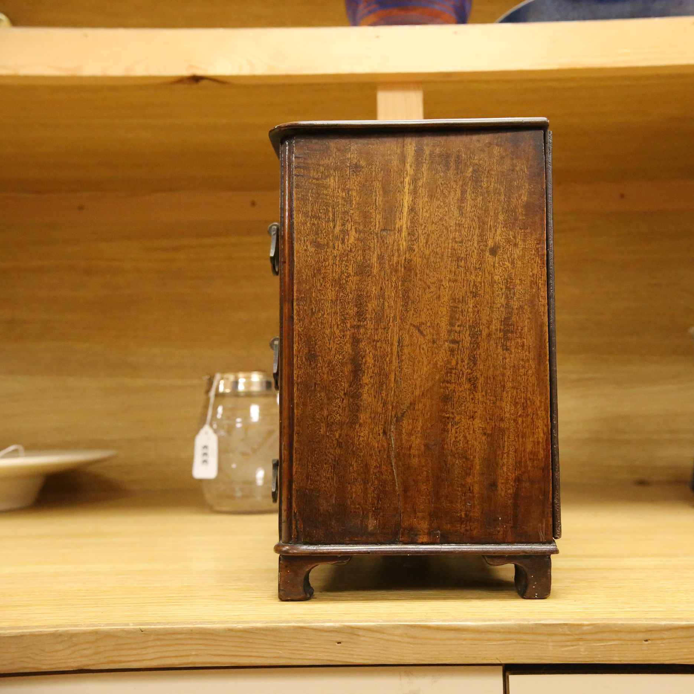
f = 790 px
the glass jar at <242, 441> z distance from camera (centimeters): 75.1
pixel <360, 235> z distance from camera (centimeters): 47.1
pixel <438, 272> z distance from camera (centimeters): 47.0
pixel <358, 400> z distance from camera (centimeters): 46.7
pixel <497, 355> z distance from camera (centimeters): 46.7
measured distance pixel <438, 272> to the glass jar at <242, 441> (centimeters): 35.9
